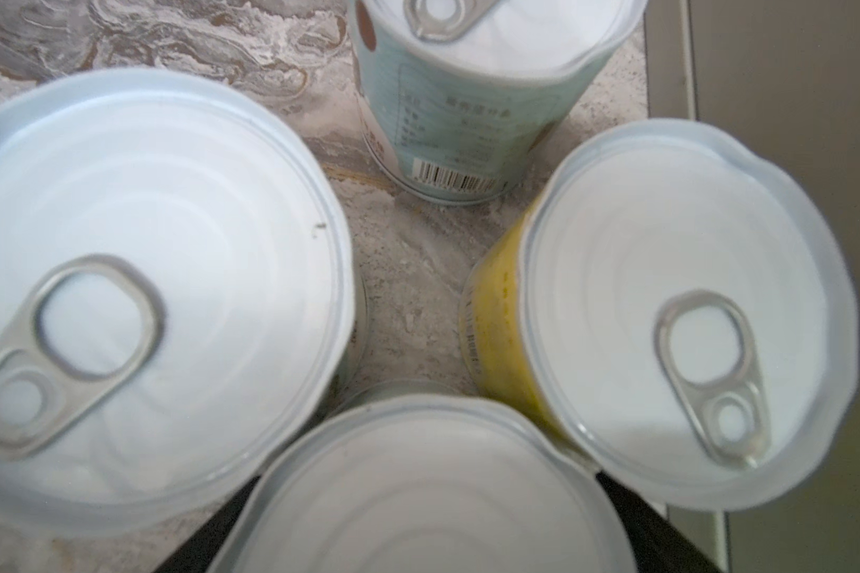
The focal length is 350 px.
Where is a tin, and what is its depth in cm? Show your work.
Location: (658, 309)
Edges: (526, 211), (841, 417)
Apparent size = sqrt((841 - 526)^2 + (417 - 211)^2) = 376 px
Actual size: about 7.5 cm
Distance = focal length * actual size / apparent size = 350 * 7.5 / 376 = 7.0 cm
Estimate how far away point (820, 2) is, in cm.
9.5
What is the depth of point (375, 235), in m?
0.130
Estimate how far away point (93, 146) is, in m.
0.064
